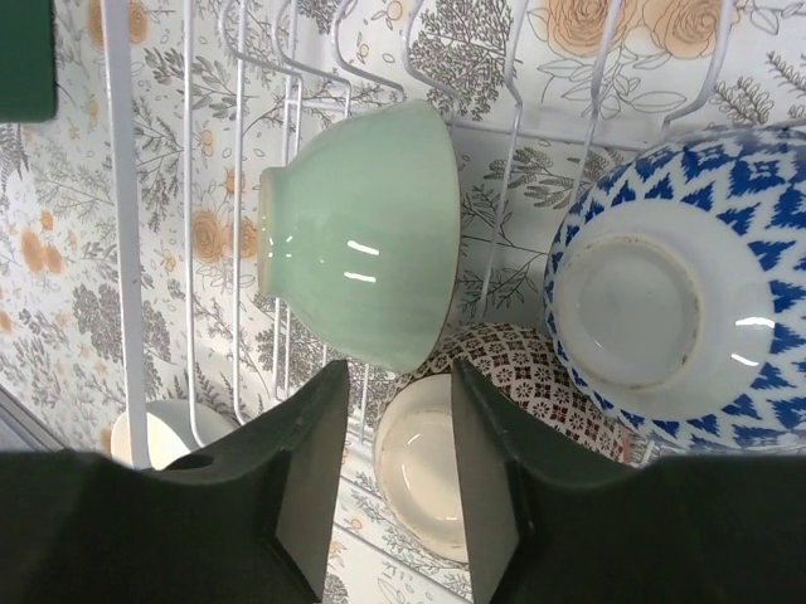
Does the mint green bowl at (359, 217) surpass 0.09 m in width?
No.

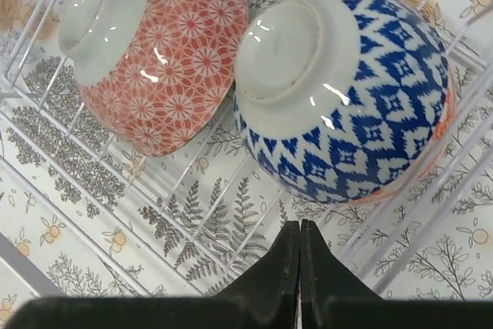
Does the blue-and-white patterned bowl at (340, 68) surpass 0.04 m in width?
Yes.

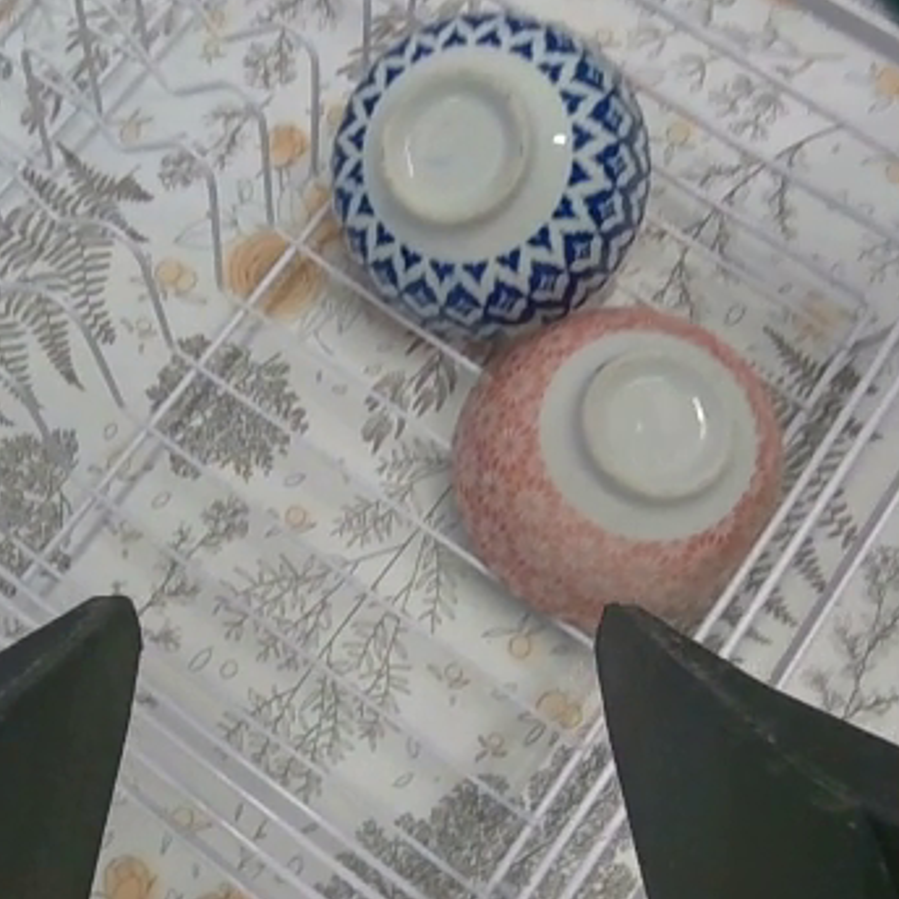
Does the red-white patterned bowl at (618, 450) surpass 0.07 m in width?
Yes.

